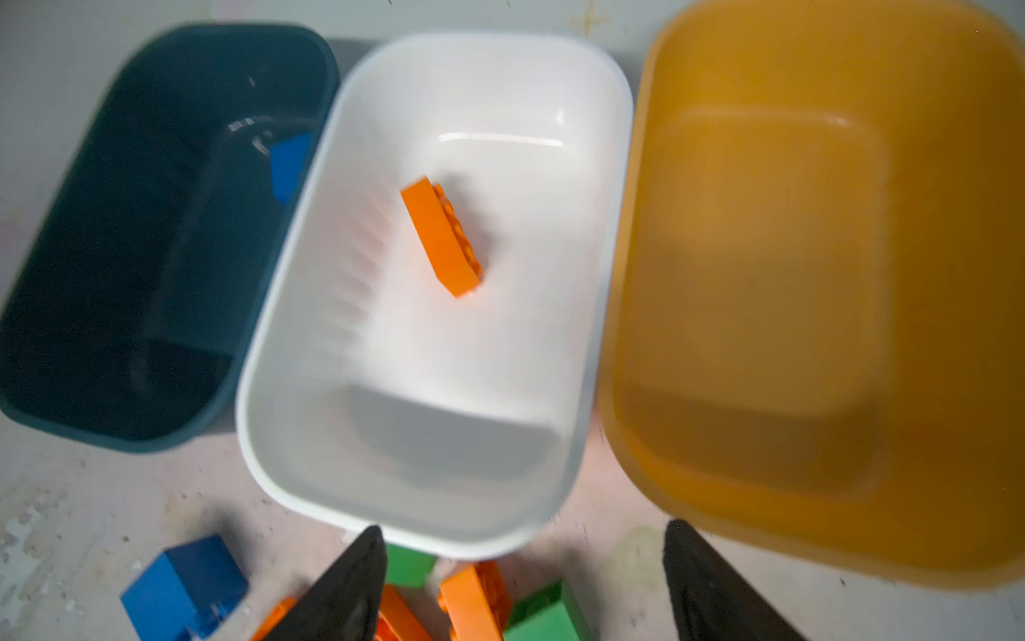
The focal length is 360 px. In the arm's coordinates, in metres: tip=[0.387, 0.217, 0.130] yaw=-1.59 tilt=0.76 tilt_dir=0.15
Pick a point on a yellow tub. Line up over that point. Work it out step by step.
Yellow tub: at (813, 381)
Going straight down, the gripper lands at: (537, 506)
Error right in the picture: about 0.144 m
Error up in the picture: about 0.051 m
Picture right, in the arm's axes = (cos(yaw), sin(yaw)) = (cos(-1.59), sin(-1.59)) = (-0.019, -1.000)
Picture up, in the arm's axes = (-sin(yaw), cos(yaw)) = (1.000, -0.019)
Move = error right * picture right + error up * picture up = 0.144 * (-0.019, -1.000) + 0.051 * (1.000, -0.019) = (0.048, -0.145) m
Target = tip + move = (0.387, 0.217) + (0.048, -0.145) = (0.435, 0.072) m
Length of the move = sqrt(0.048^2 + (-0.145)^2) = 0.153 m
Lined up already (within 0.02 m)? 0.153 >= 0.02, so no
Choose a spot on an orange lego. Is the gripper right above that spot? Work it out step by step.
Orange lego: at (475, 599)
Going straight down, the gripper lands at: (537, 506)
Error right in the picture: about -0.034 m
Error up in the picture: about -0.044 m
Picture right, in the arm's axes = (cos(yaw), sin(yaw)) = (cos(-1.59), sin(-1.59)) = (-0.019, -1.000)
Picture up, in the arm's axes = (-sin(yaw), cos(yaw)) = (1.000, -0.019)
Move = error right * picture right + error up * picture up = -0.034 * (-0.019, -1.000) + (-0.044) * (1.000, -0.019) = (-0.043, 0.035) m
Target = tip + move = (0.387, 0.217) + (-0.043, 0.035) = (0.344, 0.252) m
Length of the move = sqrt((-0.043)^2 + 0.035^2) = 0.055 m
Lined up (within 0.02 m)? 0.055 >= 0.02, so no
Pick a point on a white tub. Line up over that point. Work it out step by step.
White tub: at (414, 408)
Going straight down, the gripper lands at: (537, 506)
Error right in the picture: about -0.081 m
Error up in the picture: about 0.041 m
Picture right, in the arm's axes = (cos(yaw), sin(yaw)) = (cos(-1.59), sin(-1.59)) = (-0.019, -1.000)
Picture up, in the arm's axes = (-sin(yaw), cos(yaw)) = (1.000, -0.019)
Move = error right * picture right + error up * picture up = -0.081 * (-0.019, -1.000) + 0.041 * (1.000, -0.019) = (0.043, 0.080) m
Target = tip + move = (0.387, 0.217) + (0.043, 0.080) = (0.430, 0.297) m
Length of the move = sqrt(0.043^2 + 0.080^2) = 0.091 m
Lined up already (within 0.02 m)? 0.091 >= 0.02, so no
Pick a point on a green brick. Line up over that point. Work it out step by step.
Green brick: at (411, 566)
Going straight down, the gripper lands at: (537, 506)
Error right in the picture: about -0.072 m
Error up in the picture: about -0.035 m
Picture right, in the arm's axes = (cos(yaw), sin(yaw)) = (cos(-1.59), sin(-1.59)) = (-0.019, -1.000)
Picture up, in the arm's axes = (-sin(yaw), cos(yaw)) = (1.000, -0.019)
Move = error right * picture right + error up * picture up = -0.072 * (-0.019, -1.000) + (-0.035) * (1.000, -0.019) = (-0.034, 0.073) m
Target = tip + move = (0.387, 0.217) + (-0.034, 0.073) = (0.353, 0.290) m
Length of the move = sqrt((-0.034)^2 + 0.073^2) = 0.081 m
Lined up already (within 0.02 m)? 0.081 >= 0.02, so no
